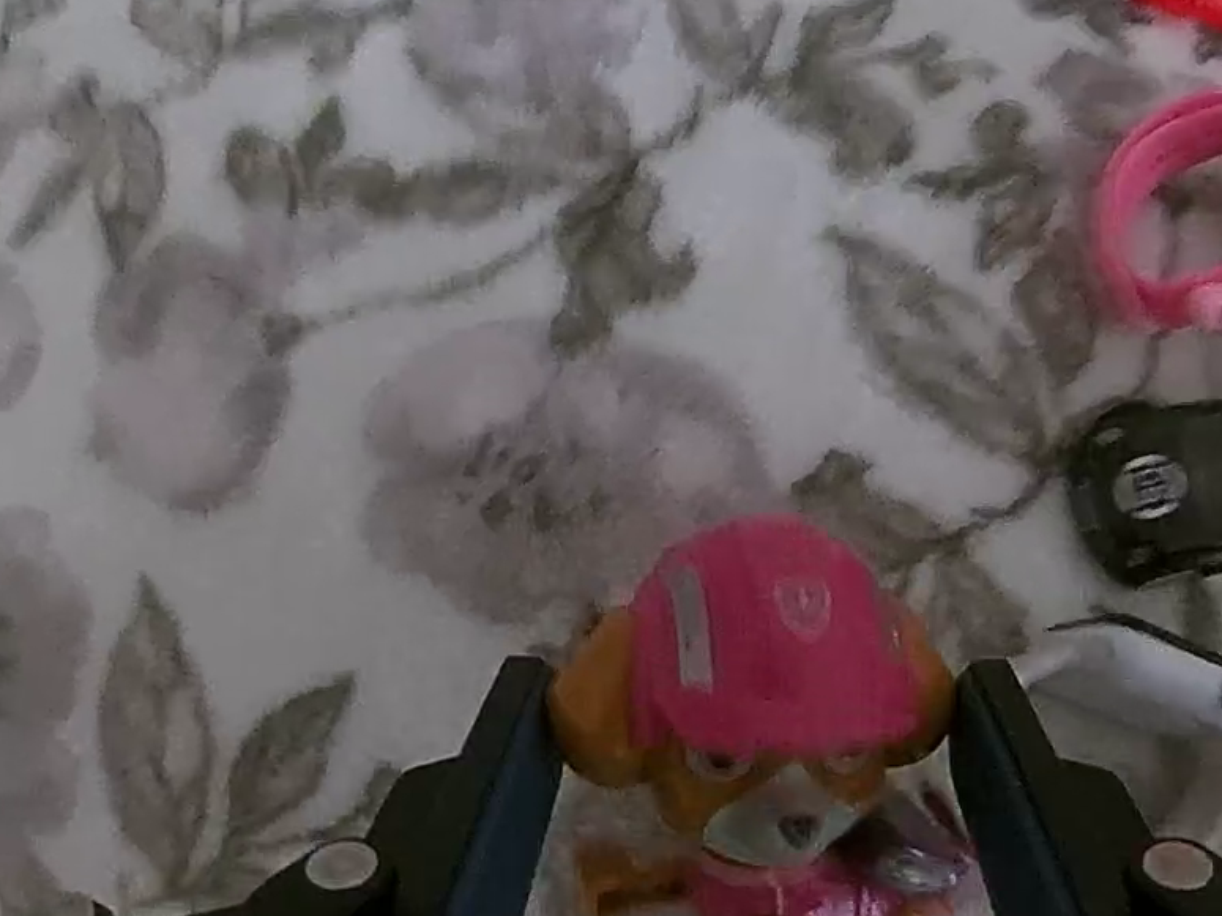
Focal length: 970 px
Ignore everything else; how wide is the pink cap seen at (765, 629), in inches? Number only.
1
